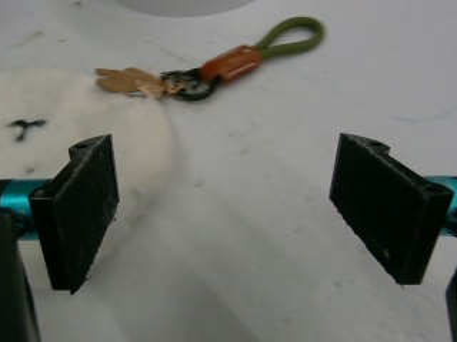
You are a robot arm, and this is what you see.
Input: Estimate depth: the orange leather tag at pixel (234, 63). In meters, please. Format: JSON
Output: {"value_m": 0.200}
Input: Need the orange leather tag at pixel (234, 63)'s length. In meters, please. Format: JSON
Output: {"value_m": 0.041}
